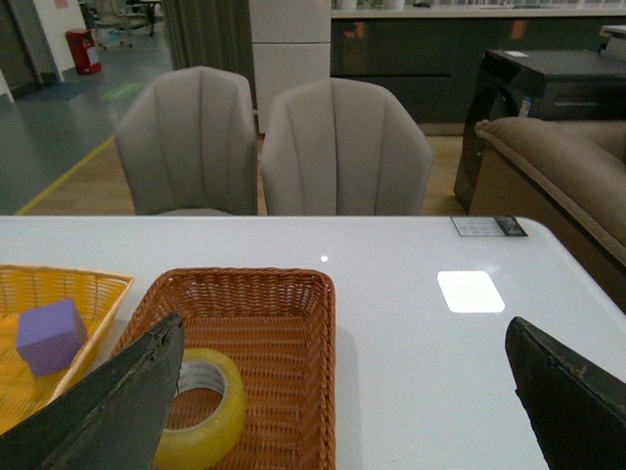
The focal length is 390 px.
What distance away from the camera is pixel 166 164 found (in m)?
1.290

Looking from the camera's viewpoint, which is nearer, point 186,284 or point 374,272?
point 186,284

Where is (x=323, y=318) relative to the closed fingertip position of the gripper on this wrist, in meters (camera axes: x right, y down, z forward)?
(0.005, 0.077, 0.391)

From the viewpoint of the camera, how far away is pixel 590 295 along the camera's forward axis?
63.9 centimetres

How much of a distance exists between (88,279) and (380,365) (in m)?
0.430

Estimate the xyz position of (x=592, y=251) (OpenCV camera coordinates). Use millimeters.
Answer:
(743, 30, 1028)

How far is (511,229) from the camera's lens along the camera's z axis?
79.4 cm

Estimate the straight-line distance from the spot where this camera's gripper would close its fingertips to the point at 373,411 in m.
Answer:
0.395

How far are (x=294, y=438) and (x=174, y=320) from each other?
37.0 centimetres

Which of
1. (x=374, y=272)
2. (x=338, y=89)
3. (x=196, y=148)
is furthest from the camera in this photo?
(x=196, y=148)

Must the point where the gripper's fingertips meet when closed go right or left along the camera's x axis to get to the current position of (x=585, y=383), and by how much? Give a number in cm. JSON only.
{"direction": "right", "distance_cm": 4.4}

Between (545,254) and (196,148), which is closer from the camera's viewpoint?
(545,254)

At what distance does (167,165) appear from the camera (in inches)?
50.81

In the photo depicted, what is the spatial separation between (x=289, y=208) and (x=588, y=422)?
39.37 inches

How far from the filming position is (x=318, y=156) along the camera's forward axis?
1.058 metres

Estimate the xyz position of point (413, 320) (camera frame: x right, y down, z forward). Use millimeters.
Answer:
(148, 119, 575)

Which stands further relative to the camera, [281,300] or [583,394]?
[281,300]

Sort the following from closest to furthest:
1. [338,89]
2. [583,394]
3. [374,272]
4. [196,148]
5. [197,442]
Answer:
[583,394] → [197,442] → [374,272] → [338,89] → [196,148]

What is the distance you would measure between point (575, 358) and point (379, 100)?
101.7 centimetres

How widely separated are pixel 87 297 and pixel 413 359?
470 mm

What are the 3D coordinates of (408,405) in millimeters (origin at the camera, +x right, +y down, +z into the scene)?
(112, 196, 458)

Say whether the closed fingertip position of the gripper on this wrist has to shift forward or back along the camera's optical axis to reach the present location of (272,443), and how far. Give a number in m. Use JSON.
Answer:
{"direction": "forward", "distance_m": 0.304}

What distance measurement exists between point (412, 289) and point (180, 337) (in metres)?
0.580

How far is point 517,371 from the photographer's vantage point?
94 mm

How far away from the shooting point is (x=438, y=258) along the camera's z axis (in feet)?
2.359

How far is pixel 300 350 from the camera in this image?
50.7 cm

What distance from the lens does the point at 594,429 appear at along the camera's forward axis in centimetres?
7.2
